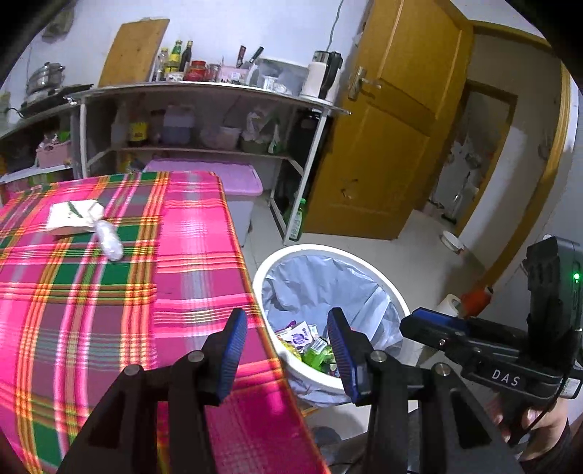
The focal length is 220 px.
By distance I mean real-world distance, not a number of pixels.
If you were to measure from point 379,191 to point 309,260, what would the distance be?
109.9cm

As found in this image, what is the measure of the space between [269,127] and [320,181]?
1.285 ft

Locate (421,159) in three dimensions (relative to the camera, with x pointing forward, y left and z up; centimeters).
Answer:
(116.5, -84.9, 61.2)

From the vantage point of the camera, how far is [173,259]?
0.234 meters

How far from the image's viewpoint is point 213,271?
0.786 feet

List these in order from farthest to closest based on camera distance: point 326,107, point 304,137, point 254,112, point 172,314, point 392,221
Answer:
point 392,221, point 304,137, point 254,112, point 326,107, point 172,314

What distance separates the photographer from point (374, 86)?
80.3cm

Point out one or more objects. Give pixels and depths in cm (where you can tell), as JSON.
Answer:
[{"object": "yellow door", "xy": [397, 120], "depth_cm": 95.8}, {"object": "pink plaid tablecloth", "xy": [189, 255], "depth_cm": 24.7}, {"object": "flat white packet", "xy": [69, 214]}, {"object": "crumpled clear wrapper", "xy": [109, 238]}, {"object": "white bin", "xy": [368, 263]}, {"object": "metal shelf rack", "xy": [204, 87], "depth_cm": 60.8}]

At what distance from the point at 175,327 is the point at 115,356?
0.213 feet

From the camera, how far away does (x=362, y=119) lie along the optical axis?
92.5 cm

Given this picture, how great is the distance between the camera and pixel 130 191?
31.9cm

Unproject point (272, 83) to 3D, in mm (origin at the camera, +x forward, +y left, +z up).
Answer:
(666, 65, 652)

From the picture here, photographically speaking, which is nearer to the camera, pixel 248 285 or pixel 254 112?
pixel 248 285

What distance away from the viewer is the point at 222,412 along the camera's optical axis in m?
0.130

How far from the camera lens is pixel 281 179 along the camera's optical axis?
129.1cm

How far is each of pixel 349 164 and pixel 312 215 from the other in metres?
0.356

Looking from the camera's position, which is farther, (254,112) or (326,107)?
(254,112)

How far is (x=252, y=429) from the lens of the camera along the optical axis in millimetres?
126
